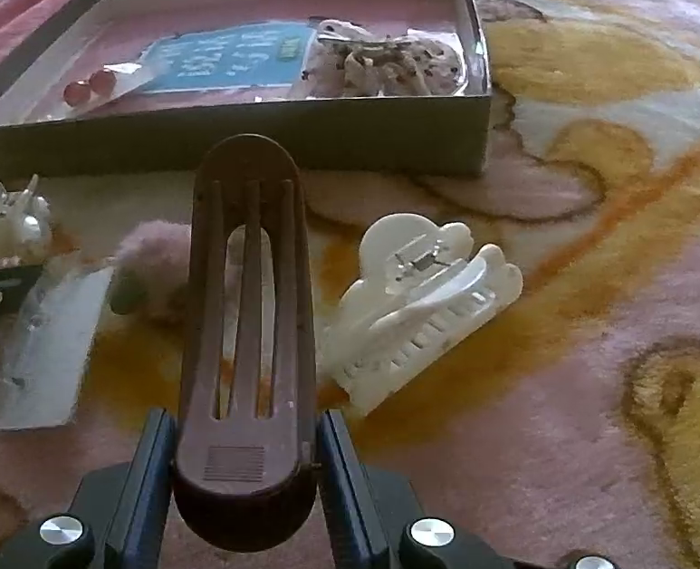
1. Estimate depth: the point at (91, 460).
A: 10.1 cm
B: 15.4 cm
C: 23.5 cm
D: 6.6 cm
B: 15.4 cm
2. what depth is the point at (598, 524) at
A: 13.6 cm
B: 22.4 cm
A: 13.6 cm
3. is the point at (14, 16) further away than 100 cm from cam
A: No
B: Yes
A: No
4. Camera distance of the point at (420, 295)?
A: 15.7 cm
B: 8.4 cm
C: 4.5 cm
A: 15.7 cm
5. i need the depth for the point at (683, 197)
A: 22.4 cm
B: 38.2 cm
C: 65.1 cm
A: 22.4 cm
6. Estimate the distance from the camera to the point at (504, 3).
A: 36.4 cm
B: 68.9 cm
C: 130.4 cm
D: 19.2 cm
A: 36.4 cm
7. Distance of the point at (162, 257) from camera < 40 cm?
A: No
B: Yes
B: Yes
